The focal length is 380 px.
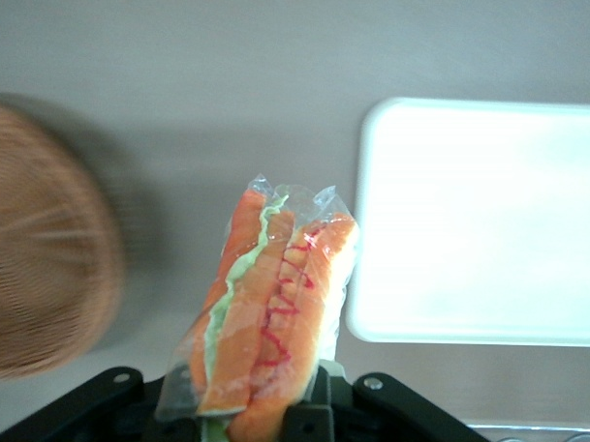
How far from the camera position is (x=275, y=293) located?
0.367ft

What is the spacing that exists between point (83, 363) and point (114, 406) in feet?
1.398

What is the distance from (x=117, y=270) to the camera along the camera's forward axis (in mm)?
362

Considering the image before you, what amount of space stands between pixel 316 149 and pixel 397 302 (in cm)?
19.4

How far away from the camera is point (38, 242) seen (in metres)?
0.381

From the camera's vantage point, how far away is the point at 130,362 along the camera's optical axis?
452 millimetres

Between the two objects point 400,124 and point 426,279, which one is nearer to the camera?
point 400,124

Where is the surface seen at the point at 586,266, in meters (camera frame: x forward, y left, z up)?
(0.406, -0.320, -0.050)

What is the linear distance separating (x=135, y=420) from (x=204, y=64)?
31.4 centimetres

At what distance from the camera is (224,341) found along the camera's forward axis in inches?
3.99

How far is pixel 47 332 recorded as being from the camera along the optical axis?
1.341 feet

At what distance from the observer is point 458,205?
0.383 meters

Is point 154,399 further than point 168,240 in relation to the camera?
No

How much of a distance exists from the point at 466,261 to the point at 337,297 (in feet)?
1.080

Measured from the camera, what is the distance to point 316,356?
105 millimetres

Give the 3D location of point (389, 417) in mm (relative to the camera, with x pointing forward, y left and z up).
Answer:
(96, -24, -51)

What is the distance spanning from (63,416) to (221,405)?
4.2 cm

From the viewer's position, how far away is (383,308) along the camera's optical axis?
0.422 meters

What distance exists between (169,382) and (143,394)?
0.015 meters

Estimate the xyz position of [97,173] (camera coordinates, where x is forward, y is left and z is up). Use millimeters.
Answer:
(375, 197, 47)

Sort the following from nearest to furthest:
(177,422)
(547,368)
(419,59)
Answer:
(177,422), (419,59), (547,368)

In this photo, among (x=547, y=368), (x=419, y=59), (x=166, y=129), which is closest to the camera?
(x=419, y=59)

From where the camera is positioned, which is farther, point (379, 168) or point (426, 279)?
point (426, 279)
